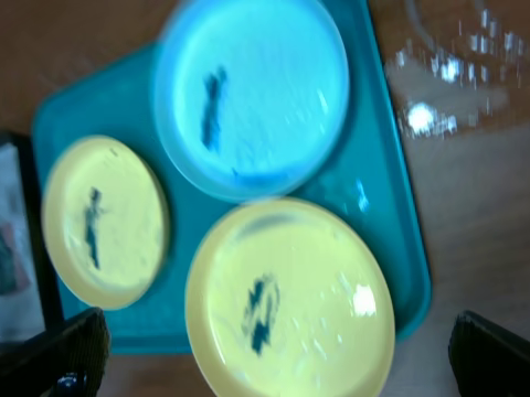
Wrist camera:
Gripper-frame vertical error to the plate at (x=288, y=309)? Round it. 14 centimeters down
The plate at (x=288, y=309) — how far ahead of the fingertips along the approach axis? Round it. 16 centimeters
